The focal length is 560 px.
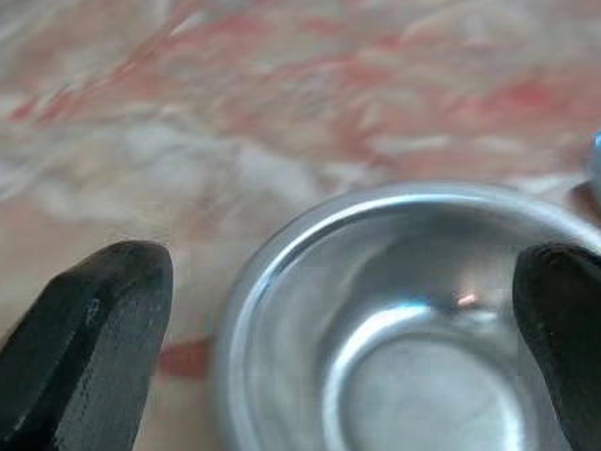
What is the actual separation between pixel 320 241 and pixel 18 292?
12.2 cm

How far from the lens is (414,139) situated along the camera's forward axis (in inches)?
10.01

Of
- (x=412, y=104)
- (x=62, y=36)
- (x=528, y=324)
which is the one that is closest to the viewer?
(x=528, y=324)

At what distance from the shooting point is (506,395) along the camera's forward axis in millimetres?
168

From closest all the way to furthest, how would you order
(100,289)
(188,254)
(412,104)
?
(100,289) → (188,254) → (412,104)

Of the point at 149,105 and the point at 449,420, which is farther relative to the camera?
the point at 149,105

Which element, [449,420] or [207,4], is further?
[207,4]

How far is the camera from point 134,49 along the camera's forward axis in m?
0.320

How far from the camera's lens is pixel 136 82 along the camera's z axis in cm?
29.7

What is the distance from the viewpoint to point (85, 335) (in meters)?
0.066

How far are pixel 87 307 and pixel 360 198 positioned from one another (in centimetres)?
11.0

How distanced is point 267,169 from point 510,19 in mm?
188

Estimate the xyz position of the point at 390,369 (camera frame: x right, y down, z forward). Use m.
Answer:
(0.029, 0.046, 0.175)

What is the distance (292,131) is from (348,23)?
0.347ft

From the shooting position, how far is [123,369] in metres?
0.077

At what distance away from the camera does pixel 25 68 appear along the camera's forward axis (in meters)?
0.313

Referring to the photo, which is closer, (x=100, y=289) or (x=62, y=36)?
(x=100, y=289)

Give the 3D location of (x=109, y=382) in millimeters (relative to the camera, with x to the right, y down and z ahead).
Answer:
(-25, 20, 71)

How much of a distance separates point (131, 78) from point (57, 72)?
4.5 cm

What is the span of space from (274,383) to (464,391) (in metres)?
0.062

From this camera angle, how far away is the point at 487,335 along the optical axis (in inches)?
6.93

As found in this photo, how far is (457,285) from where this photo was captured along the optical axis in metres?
0.177

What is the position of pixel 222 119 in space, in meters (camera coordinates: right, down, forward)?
(-0.038, -0.052, 0.271)
